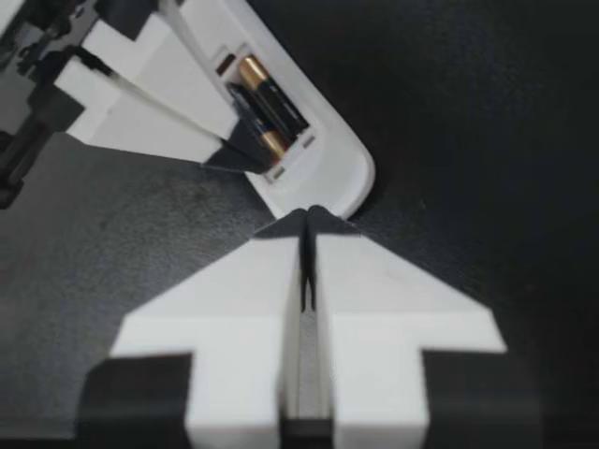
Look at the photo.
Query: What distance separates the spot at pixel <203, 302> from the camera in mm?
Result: Depth: 73 millimeters.
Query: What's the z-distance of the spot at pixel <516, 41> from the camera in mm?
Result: I'd estimate 245 millimeters.
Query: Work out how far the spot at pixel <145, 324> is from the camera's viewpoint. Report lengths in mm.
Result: About 68 millimeters from the camera.
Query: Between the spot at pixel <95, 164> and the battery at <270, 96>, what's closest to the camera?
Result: The closer one is the battery at <270, 96>.
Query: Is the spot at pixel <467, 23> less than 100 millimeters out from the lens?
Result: No
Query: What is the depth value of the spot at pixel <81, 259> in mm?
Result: It's 360 millimeters away.
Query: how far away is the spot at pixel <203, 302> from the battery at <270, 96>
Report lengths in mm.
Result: Best guess: 215 millimeters.
